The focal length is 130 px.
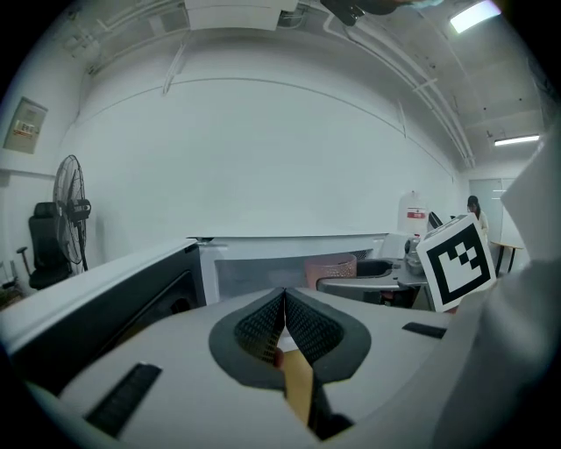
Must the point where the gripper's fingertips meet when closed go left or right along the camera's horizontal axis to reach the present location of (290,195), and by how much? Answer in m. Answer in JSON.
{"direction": "right", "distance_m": 0.055}

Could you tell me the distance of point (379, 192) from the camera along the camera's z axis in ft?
3.493

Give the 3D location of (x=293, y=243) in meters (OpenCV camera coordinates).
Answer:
(0.015, 0.025, 0.169)

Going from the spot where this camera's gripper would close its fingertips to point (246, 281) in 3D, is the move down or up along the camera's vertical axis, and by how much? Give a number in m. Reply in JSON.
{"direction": "down", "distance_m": 0.131}

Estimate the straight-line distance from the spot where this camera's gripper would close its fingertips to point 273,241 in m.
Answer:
0.063

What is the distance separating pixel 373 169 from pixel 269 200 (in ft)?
3.316

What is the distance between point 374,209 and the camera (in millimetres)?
1064

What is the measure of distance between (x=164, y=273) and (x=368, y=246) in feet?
0.924

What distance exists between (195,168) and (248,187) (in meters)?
0.373

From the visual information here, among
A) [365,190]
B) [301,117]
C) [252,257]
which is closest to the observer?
[252,257]

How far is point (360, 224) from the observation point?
1039 millimetres

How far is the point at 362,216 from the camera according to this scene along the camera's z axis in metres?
1.035

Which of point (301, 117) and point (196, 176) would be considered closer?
point (196, 176)

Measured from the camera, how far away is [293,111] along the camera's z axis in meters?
0.823

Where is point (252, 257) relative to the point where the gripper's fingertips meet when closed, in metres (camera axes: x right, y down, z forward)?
(-0.043, -0.012, 0.049)

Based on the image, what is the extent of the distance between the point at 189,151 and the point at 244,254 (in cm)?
93.2

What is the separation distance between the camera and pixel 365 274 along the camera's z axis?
0.186m

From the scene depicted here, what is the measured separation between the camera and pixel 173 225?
2.385 feet

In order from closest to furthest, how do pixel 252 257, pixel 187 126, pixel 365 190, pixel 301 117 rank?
1. pixel 252 257
2. pixel 187 126
3. pixel 301 117
4. pixel 365 190

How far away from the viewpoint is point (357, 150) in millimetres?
972

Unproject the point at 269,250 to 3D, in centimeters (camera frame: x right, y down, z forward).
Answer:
(-1.5, 3.3, 16.2)

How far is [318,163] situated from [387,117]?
1.258 metres

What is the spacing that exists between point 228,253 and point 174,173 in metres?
0.909

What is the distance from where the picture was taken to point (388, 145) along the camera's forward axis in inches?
41.88

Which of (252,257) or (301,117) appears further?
(301,117)

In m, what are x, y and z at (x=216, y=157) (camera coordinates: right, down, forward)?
(-0.412, -0.428, 0.749)

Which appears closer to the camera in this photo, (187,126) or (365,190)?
(187,126)
